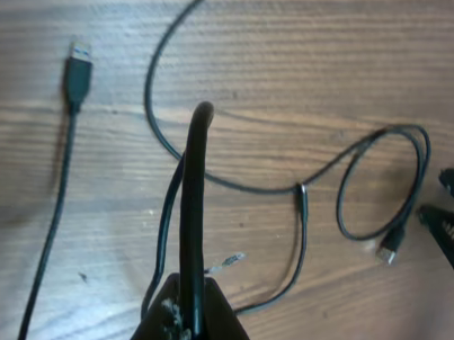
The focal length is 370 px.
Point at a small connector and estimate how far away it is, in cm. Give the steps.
Pixel: (386, 252)
Edge pixels: (382, 260), (400, 225)
Size in the image = √((400 - 382)² + (260 - 225)²) = 39 px
Real size ≈ 4.4 cm
Distance = focal length × real size / size in the image = 370 × 4.4 / 39 = 41.7 cm
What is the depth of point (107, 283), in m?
0.296
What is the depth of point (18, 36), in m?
0.234
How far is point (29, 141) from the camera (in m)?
0.250
